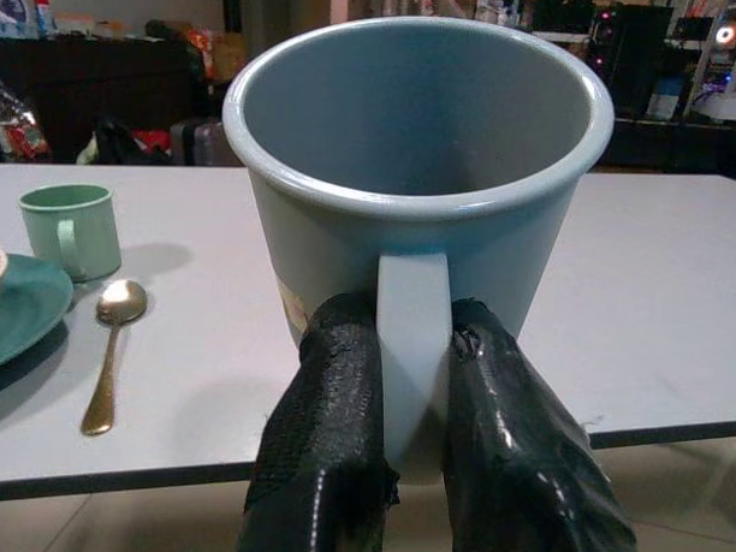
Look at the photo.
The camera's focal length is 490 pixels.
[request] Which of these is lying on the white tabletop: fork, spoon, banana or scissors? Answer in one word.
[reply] Spoon
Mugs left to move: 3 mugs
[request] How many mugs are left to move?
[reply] 3 mugs
[request] Please give distance of the spot at (713, 393) from the spoon at (107, 354). Answer in centimetres. Return JSON.
[reply] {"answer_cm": 48.0}
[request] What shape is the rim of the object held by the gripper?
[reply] Round, like a circle
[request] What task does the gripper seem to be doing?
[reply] It seems to be picking up or moving a mug by its handle.
